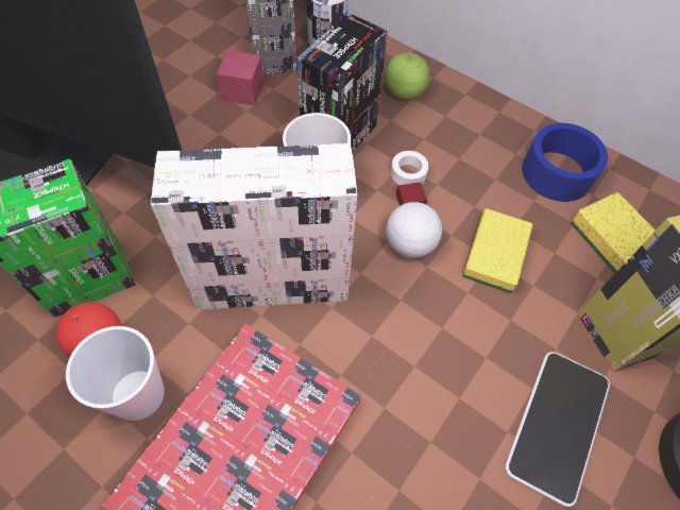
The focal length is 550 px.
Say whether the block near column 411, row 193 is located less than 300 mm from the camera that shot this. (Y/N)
N

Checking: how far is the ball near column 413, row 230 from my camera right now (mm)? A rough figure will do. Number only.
629

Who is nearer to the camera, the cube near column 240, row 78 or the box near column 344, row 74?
box

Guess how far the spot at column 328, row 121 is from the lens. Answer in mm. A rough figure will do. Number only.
671

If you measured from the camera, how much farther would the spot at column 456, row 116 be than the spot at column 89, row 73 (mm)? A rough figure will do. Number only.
299

